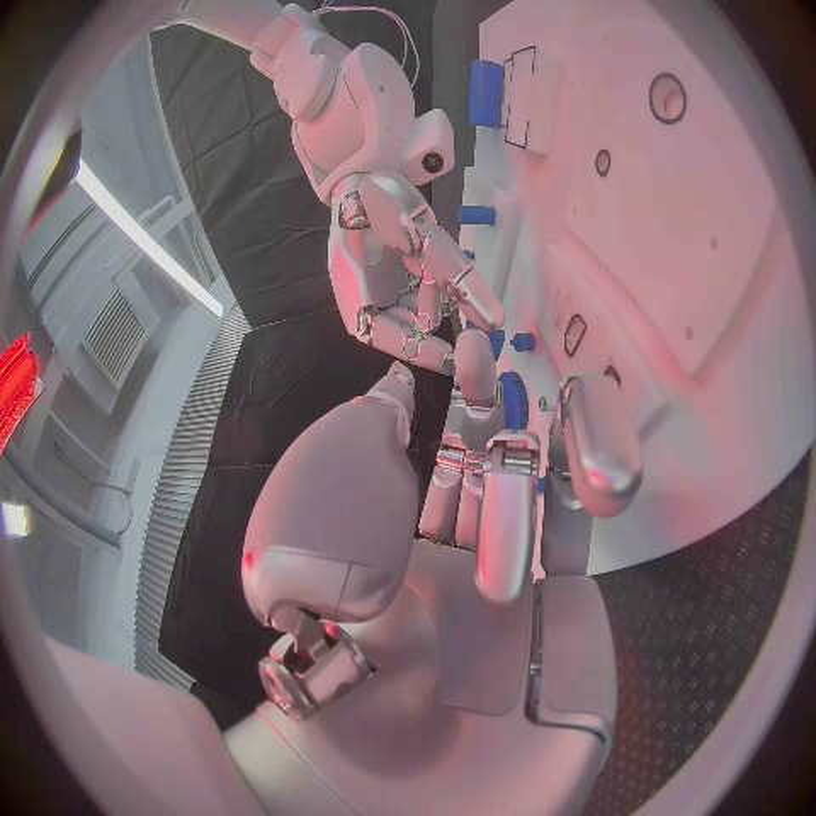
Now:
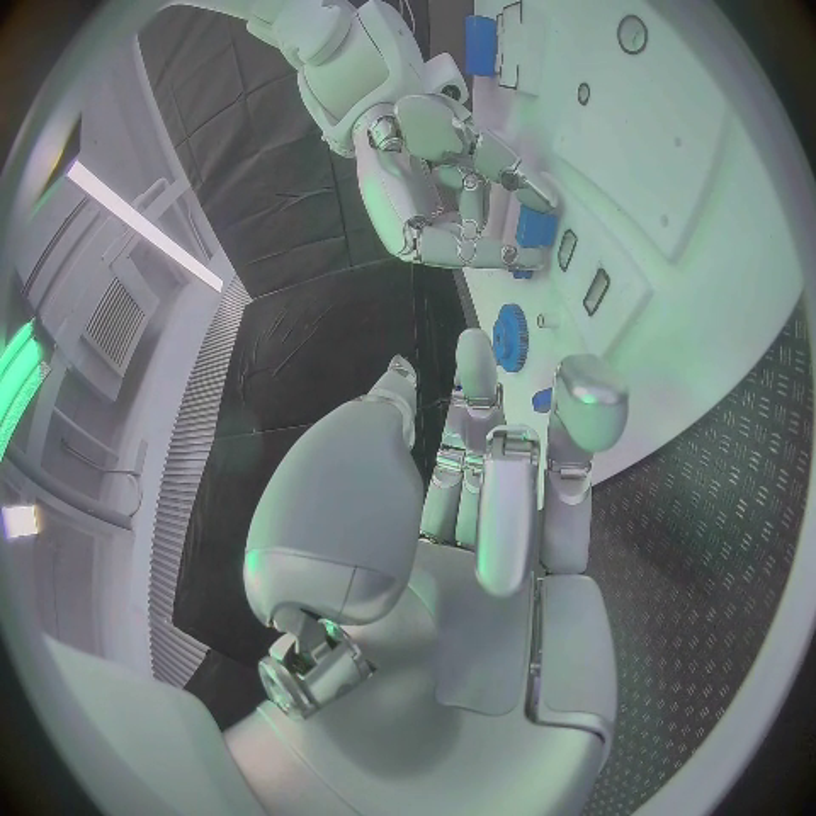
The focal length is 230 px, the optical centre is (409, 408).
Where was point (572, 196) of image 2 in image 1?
[582, 278]
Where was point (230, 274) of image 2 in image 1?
[230, 301]
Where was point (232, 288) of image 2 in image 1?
[231, 315]
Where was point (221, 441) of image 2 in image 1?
[214, 470]
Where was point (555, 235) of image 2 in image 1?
[561, 316]
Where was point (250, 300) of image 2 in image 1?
[250, 328]
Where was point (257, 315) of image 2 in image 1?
[256, 345]
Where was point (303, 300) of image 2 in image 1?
[302, 334]
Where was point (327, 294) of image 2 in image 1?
[325, 331]
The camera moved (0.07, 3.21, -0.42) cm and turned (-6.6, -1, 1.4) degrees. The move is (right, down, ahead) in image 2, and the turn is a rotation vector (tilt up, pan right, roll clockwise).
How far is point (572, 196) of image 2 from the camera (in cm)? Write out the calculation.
Same point in image 1: (582, 278)
Lens distortion: too large to triangulate
Depth by eye ≈ 10.6 cm
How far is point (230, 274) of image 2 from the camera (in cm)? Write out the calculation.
Same point in image 1: (230, 301)
Lens distortion: too large to triangulate
Depth by eye ≈ 152.2 cm
